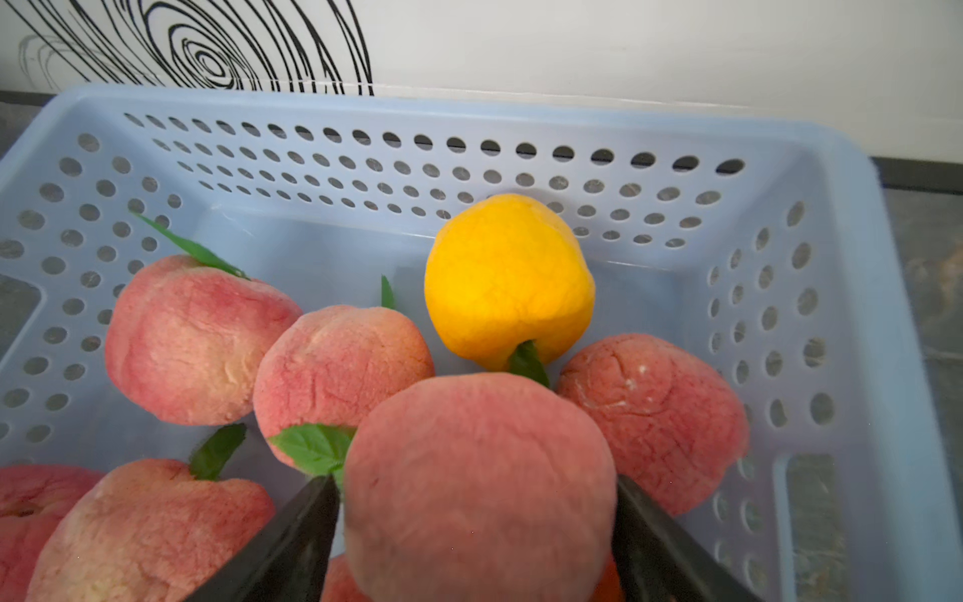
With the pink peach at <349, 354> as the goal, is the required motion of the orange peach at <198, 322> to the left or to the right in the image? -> right
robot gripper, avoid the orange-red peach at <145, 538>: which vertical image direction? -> up
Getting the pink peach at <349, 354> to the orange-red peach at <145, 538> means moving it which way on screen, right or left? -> left
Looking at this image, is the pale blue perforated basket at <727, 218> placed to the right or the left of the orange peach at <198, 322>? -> right
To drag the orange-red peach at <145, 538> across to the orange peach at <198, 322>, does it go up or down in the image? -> up
